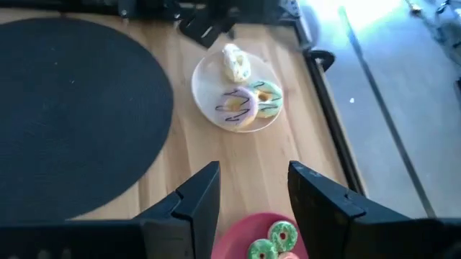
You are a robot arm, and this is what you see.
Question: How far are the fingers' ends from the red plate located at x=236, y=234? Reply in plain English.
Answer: The straight-line distance between the gripper tips and the red plate located at x=236, y=234 is 32.5 cm.

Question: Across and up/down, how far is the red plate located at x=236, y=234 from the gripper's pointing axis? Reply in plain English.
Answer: The alignment correction needed for the red plate located at x=236, y=234 in the end effector's frame is 0.5 cm to the left and 24.7 cm down.

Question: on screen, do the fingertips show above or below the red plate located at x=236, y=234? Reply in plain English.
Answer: In the picture, the fingertips are above the red plate located at x=236, y=234.

